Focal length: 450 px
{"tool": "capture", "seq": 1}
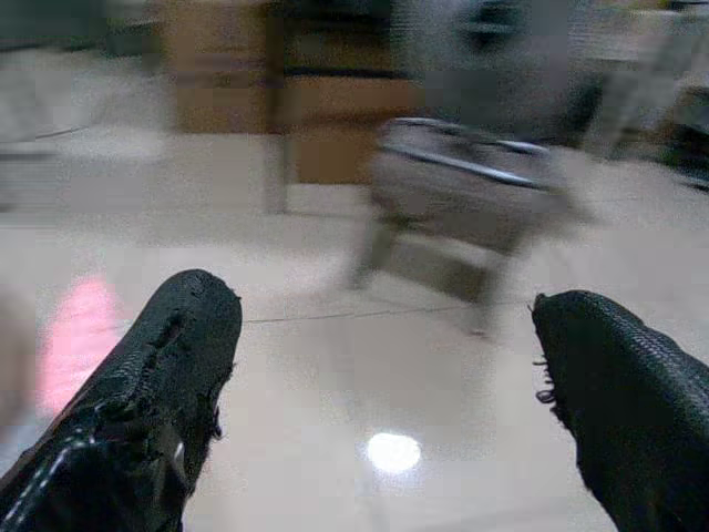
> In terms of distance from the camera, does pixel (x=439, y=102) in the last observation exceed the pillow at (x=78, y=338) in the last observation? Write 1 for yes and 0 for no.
1
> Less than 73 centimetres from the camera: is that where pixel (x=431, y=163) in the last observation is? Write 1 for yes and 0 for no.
0
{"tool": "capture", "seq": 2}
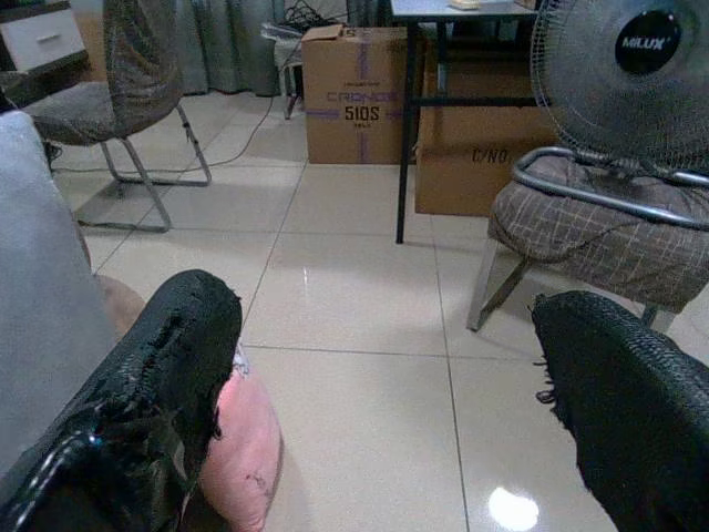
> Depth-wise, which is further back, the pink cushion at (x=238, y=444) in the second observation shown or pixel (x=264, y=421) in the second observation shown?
That would be pixel (x=264, y=421) in the second observation shown.
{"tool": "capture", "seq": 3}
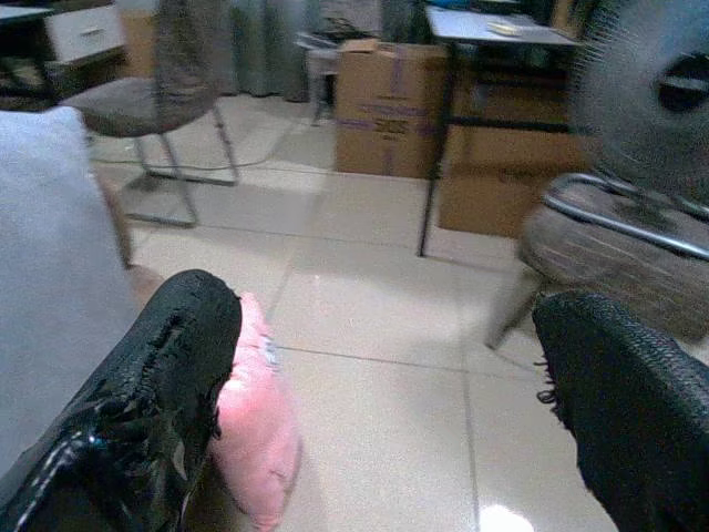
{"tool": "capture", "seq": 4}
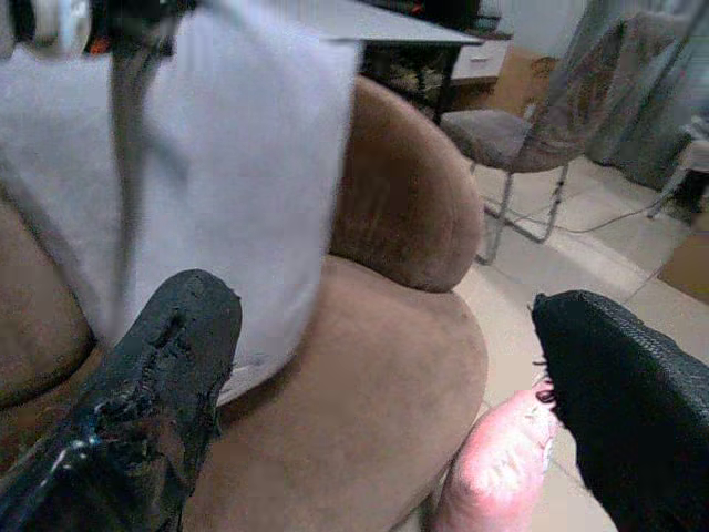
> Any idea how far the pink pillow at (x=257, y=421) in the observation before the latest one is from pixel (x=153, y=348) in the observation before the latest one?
It comes to 66.9 centimetres.
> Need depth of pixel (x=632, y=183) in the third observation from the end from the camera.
About 92.9 centimetres.
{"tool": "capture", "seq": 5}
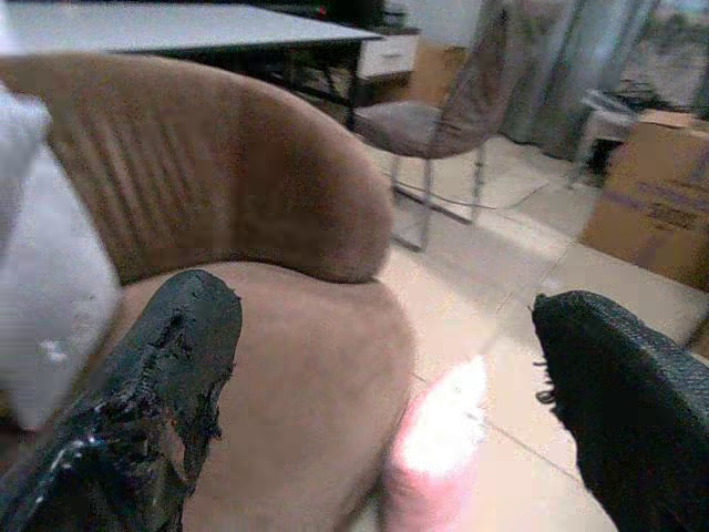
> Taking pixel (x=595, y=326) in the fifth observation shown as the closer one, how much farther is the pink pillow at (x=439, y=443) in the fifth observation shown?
Close to 53.3 centimetres.
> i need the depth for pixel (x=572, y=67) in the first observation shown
Maybe 89.2 centimetres.
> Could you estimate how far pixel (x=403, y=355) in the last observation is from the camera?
Its depth is about 73.6 centimetres.
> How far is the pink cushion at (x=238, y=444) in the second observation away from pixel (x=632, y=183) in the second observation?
They're about 90.3 centimetres apart.
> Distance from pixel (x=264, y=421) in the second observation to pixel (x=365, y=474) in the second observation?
Roughly 22.9 centimetres in a straight line.
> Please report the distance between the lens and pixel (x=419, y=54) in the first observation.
96.6 centimetres.
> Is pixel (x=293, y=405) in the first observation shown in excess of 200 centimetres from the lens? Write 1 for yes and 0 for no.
0
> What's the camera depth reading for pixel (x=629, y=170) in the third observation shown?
90.5 centimetres from the camera.
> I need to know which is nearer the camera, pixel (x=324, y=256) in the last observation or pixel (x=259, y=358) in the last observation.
Pixel (x=259, y=358) in the last observation, by the look of it.
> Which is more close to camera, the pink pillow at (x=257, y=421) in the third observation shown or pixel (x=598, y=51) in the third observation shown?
Closer: the pink pillow at (x=257, y=421) in the third observation shown
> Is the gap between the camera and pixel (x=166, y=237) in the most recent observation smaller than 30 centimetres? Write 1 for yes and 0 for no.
0
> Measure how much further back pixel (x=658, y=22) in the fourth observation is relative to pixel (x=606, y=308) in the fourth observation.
Looks like 109.1 centimetres.
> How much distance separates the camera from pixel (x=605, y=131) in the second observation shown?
About 85.5 centimetres from the camera.
